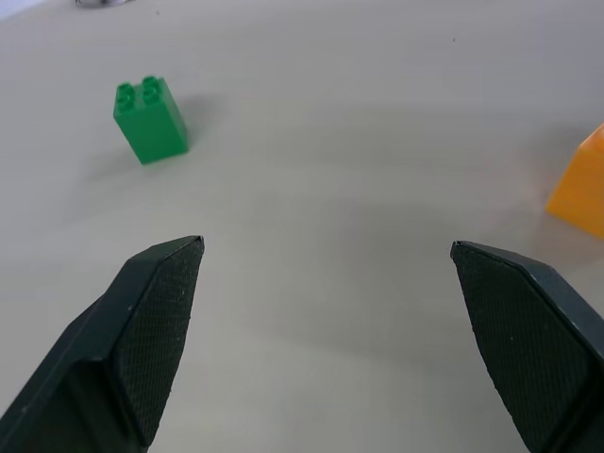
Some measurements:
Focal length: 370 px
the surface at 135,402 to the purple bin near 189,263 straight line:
can't see any purple bin
the surface at 582,153 range from camera:
6.1 in
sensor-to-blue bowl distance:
can't see any blue bowl
